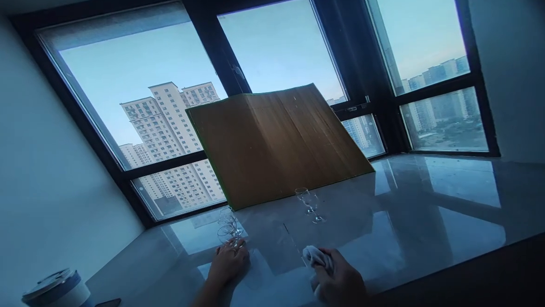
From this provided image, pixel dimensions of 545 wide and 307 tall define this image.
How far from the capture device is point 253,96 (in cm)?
86.1

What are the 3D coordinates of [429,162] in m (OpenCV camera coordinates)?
(1.018, 0.080, 1.082)

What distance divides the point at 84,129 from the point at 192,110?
642 millimetres

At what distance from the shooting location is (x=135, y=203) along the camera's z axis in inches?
32.76

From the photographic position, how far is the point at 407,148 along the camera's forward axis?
3.617 ft

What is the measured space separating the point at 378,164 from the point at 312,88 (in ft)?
2.965

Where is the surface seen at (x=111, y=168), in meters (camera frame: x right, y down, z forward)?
(-0.997, 0.126, 0.777)

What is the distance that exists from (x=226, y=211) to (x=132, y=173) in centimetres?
68.2

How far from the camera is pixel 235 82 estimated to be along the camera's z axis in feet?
2.731

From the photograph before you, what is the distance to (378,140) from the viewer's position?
115.7cm

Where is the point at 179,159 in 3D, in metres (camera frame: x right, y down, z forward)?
(-0.558, 0.051, 0.802)

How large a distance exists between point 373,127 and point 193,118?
4.029 ft

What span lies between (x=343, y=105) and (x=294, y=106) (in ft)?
1.141

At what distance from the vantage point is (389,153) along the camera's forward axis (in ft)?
3.819

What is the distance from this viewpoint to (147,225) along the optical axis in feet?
2.743

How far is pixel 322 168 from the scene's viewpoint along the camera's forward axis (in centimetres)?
84.6

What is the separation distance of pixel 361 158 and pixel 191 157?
3.335 ft

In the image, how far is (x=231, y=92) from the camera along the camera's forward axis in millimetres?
843
